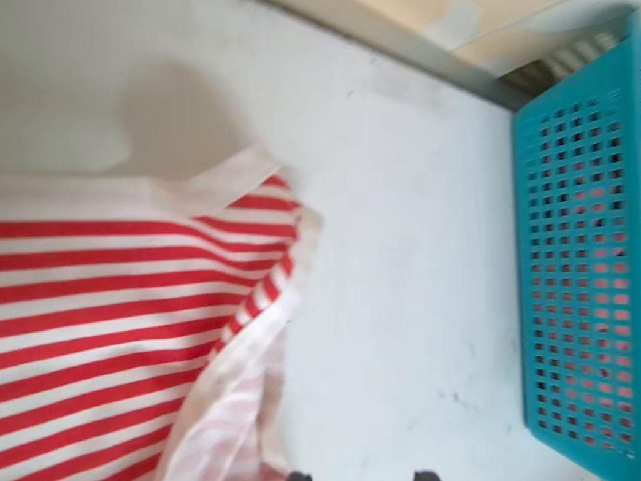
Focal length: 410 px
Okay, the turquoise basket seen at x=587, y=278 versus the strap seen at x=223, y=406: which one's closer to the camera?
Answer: The strap
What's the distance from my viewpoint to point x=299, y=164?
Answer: 208 mm
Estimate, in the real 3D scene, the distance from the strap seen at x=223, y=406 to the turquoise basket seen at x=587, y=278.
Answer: 270 mm
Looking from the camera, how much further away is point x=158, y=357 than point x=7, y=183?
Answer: 23 mm
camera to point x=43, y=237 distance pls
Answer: 143 mm
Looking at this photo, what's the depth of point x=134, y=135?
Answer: 162 mm
